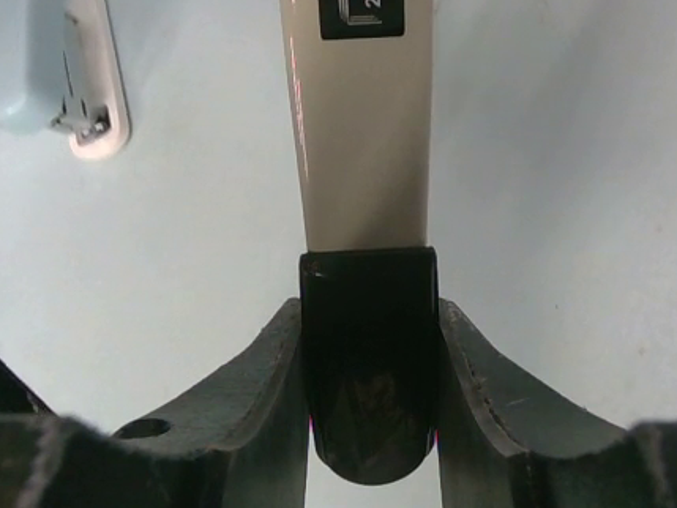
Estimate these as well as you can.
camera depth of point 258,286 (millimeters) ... 254
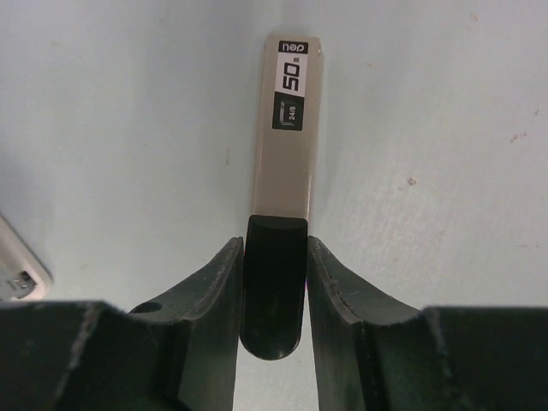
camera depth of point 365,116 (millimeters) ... 180
